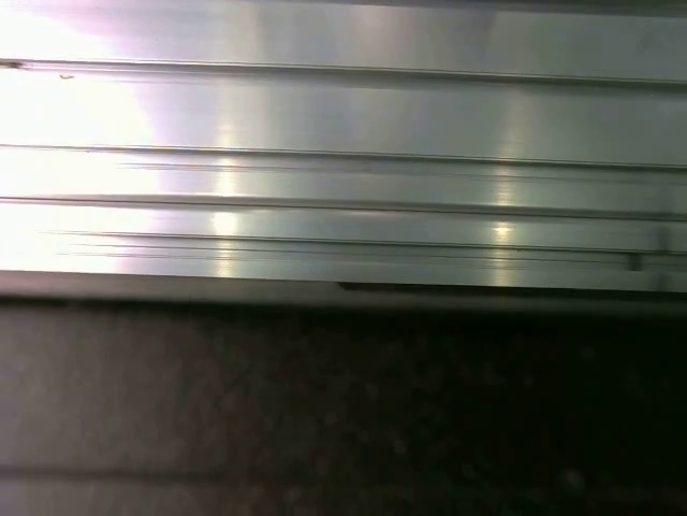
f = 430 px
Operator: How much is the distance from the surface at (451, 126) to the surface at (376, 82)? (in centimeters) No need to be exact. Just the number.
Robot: 4
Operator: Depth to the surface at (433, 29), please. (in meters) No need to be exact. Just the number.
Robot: 0.20
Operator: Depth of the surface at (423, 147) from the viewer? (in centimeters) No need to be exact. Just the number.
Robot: 19
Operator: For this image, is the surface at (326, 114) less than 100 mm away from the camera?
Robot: No.
